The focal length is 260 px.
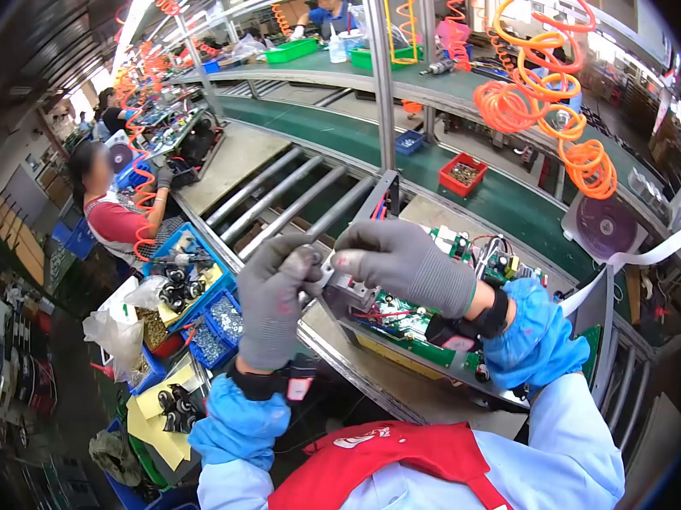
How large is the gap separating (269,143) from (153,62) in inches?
89.07

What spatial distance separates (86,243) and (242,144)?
125.6 cm

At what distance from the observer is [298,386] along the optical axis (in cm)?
28.4

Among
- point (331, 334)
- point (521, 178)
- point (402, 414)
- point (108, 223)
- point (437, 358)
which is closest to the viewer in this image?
point (437, 358)

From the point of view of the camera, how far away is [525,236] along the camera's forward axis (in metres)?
0.773

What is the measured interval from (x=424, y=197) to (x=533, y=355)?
2.587 ft

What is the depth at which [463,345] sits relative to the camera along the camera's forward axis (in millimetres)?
261

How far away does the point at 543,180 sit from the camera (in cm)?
179.8

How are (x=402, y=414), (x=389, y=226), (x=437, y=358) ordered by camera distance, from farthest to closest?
(x=402, y=414)
(x=437, y=358)
(x=389, y=226)

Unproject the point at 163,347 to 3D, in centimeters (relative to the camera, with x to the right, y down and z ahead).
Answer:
(-56.4, 30.4, 66.2)

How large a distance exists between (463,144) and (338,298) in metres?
1.064

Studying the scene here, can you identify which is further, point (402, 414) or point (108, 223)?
point (108, 223)

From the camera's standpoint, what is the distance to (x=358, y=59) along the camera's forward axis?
772mm

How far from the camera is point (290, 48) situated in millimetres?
952

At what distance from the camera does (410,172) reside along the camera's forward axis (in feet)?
3.400

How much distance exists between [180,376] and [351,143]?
3.992 feet

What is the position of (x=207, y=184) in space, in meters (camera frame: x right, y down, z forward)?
(-0.688, -0.368, 1.199)

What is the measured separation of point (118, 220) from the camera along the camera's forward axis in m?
0.791

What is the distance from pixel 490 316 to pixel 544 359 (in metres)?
0.082

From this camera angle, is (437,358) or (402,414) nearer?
(437,358)

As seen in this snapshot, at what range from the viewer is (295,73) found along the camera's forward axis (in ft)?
2.987

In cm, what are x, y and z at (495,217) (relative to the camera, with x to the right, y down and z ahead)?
(57.7, -13.7, 84.1)
